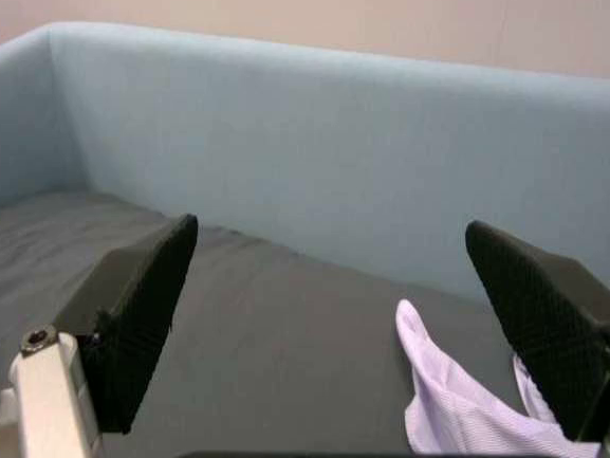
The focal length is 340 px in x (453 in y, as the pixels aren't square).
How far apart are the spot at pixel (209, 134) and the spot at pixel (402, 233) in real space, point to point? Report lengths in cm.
Around 51.1 centimeters

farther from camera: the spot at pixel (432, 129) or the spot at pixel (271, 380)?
The spot at pixel (432, 129)

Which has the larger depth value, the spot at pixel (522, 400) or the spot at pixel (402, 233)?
The spot at pixel (402, 233)

